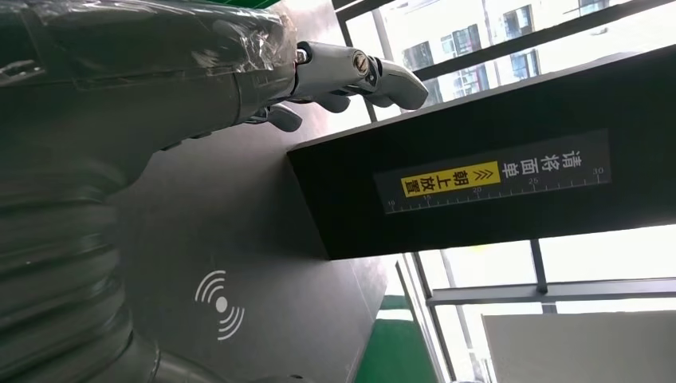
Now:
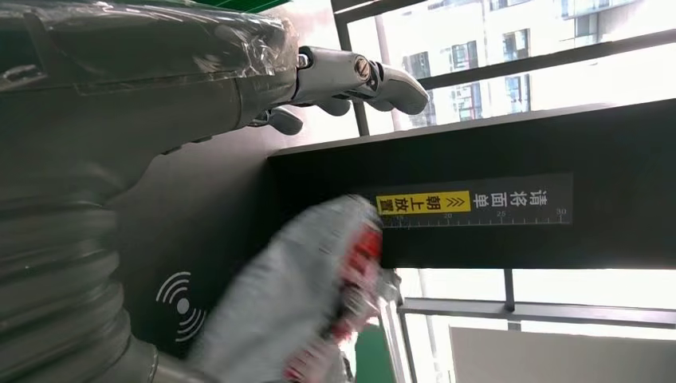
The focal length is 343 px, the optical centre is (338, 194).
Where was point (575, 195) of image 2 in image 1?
[610, 152]
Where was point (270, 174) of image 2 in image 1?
[291, 168]
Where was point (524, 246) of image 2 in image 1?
[560, 211]
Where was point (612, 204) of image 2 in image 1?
[653, 156]
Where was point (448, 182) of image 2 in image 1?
[473, 155]
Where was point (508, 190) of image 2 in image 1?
[539, 155]
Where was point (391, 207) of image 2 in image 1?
[417, 187]
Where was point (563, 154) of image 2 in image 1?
[594, 110]
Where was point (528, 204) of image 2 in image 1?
[562, 167]
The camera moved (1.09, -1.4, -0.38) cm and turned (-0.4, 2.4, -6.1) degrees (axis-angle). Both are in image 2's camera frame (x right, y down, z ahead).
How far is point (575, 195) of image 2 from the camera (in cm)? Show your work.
Match in image 1: (610, 152)
Lens distortion: small
With the camera's turn undone = (610, 152) rotated by (0.4, -2.4, 6.1) degrees = (590, 178)
Disparity in y = 178 - 195 = -17 px
Pixels from centre = 178 - 194 = -16 px
Depth = (focal length · move down - pixels from centre · move ahead) / disparity = (343 · (-1.4) - (-16) · (-0.38)) / (-17) = (-480.2 - 6.08) / (-17) = -486.28 / (-17) = 28.6 cm
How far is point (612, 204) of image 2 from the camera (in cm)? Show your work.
Match in image 1: (653, 156)
Lens distortion: small
With the camera's turn undone = (653, 156) rotated by (0.4, -2.4, 6.1) degrees = (630, 187)
Disparity in x = 630 - 612 = 18 px
Pixels from centre = 630 - 338 = 292 px
Depth = (focal length · move right - pixels from centre · move ahead) / disparity = (343 · 1.09 - 292 · (-0.38)) / 18 = (373.87 - (-110.96)) / 18 = 484.83 / 18 = 26.9 cm
